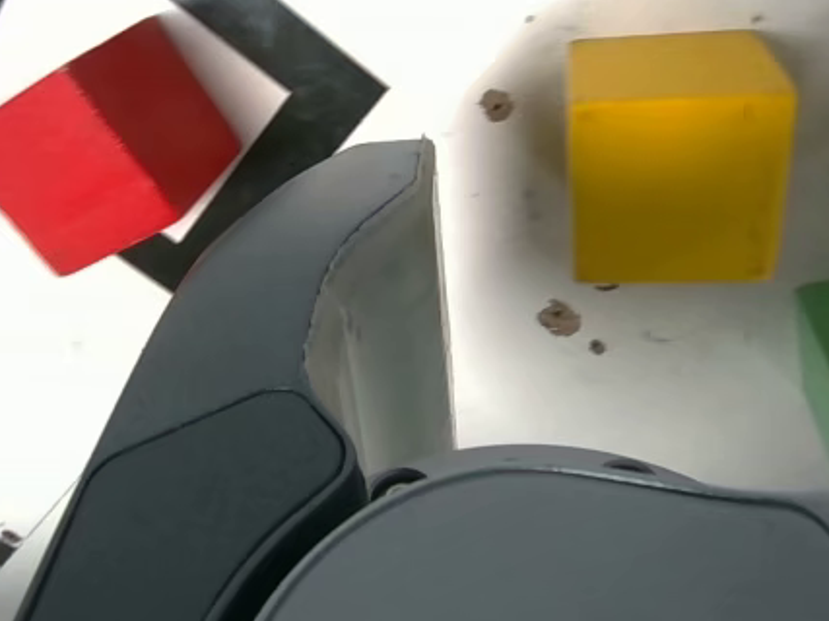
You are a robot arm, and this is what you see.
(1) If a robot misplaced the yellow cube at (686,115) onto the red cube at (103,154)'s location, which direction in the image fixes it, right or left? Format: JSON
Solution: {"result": "right"}
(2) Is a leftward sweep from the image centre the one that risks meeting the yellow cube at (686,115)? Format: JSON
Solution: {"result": "no"}
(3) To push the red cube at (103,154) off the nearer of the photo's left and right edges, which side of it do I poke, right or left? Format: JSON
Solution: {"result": "right"}
